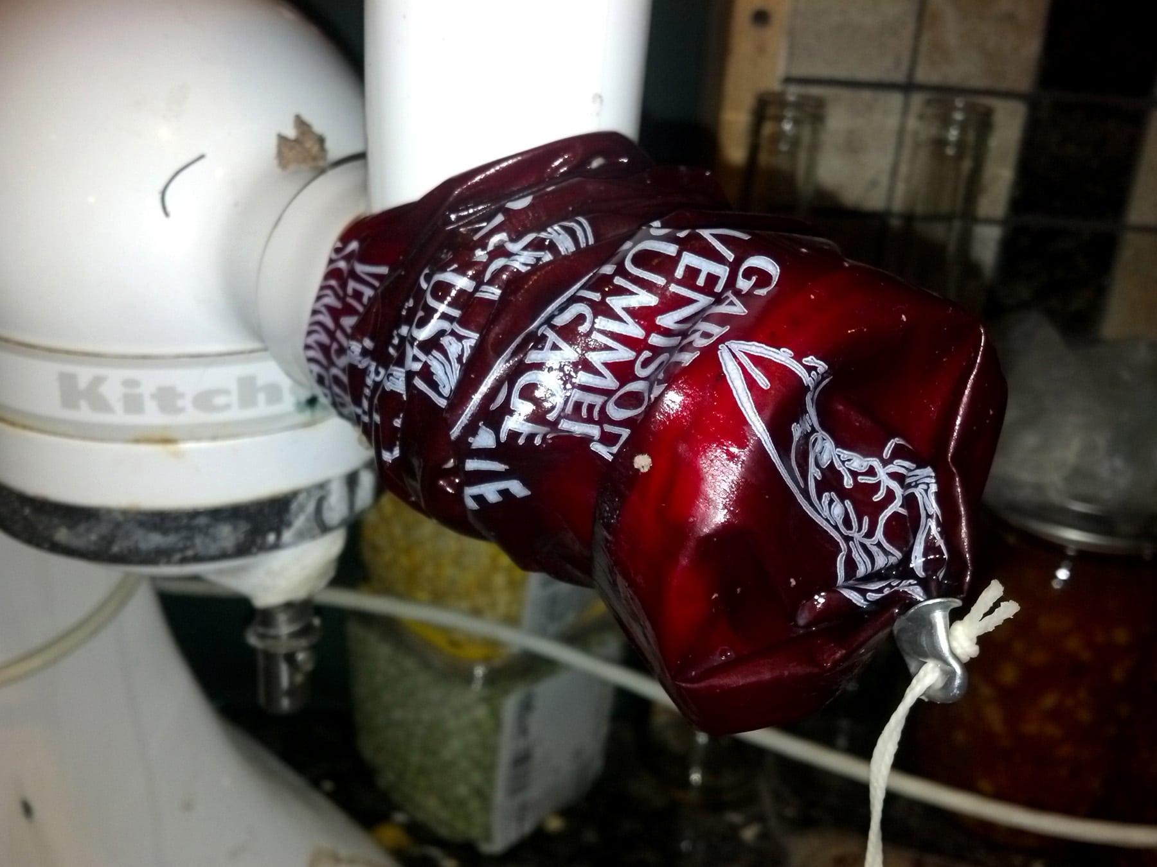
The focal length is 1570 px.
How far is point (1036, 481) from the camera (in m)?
0.558
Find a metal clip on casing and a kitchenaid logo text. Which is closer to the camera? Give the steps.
Metal clip on casing: at (931, 647), depth ≈ 29.3 cm
Kitchenaid logo text: at (166, 394), depth ≈ 39.3 cm
Compare the depths: 29.3 < 39.3
Closer to the camera: metal clip on casing
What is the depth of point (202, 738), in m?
0.501
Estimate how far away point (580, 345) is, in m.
0.304
